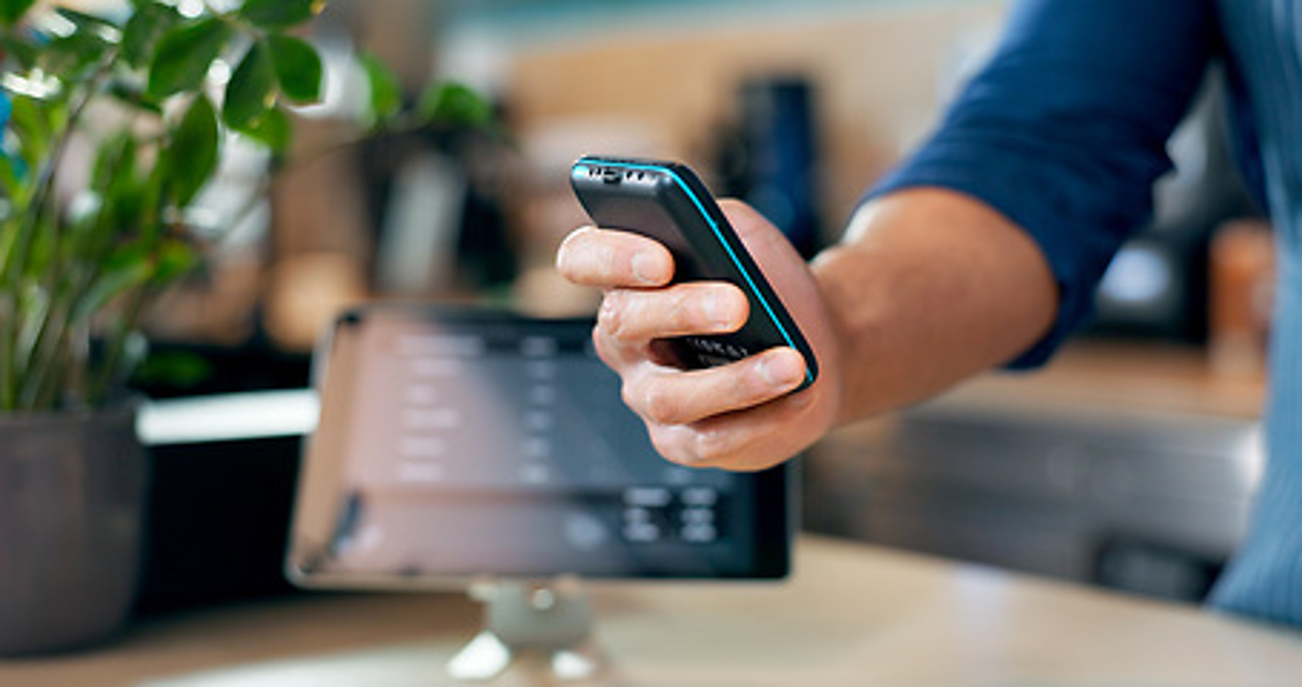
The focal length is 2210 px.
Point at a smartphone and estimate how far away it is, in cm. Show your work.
Pixel: (691, 250)
Endpoints: (596, 156), (811, 382)
Size in pixels = sqrt((811 - 596)^2 + (382 - 156)^2) = 312 px
Real size ≈ 11.9 cm
Depth = focal length * real size / size in pixels = 2210 * 11.9 / 312 = 84.3 cm
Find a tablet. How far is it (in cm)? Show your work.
Pixel: (505, 468)
Endpoints: (321, 422), (791, 525)
Size in pixels = sqrt((791 - 321)^2 + (525 - 422)^2) = 481 px
Real size ≈ 23.2 cm
Depth = focal length * real size / size in pixels = 2210 * 23.2 / 481 = 106.6 cm
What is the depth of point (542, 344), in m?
1.076
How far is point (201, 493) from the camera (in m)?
1.146
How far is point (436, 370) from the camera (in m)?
1.075
